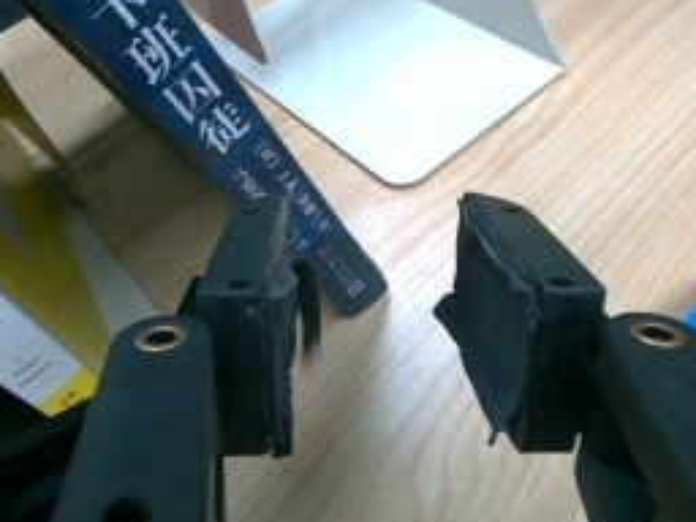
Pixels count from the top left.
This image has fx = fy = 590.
**Question:** Would pixel 66,101 be more than 120 millimetres from the camera in this shot?
(1) Yes
(2) No
**Answer:** (1)

**Question:** Estimate the camera's range to the leaning book @ 210,123.
(1) 182 millimetres
(2) 105 millimetres
**Answer:** (2)

**Question:** Along the viewing direction, how far away is pixel 602,496?
(1) 74 millimetres
(2) 290 millimetres
(3) 146 millimetres
(4) 37 millimetres
**Answer:** (1)

**Question:** Pixel 381,265 nearer to the lens than pixel 107,6?
(1) Yes
(2) No
**Answer:** (2)

**Question:** Could you check which is nearer to the camera, pixel 25,205 or pixel 504,107?
(1) pixel 504,107
(2) pixel 25,205
**Answer:** (2)

**Question:** the depth at pixel 53,265?
(1) 170 millimetres
(2) 348 millimetres
(3) 83 millimetres
(4) 712 millimetres
**Answer:** (1)

**Question:** What distance separates pixel 602,496 from the leaning book @ 210,123?
(1) 84 millimetres
(2) 42 millimetres
(3) 21 millimetres
(4) 167 millimetres
**Answer:** (1)

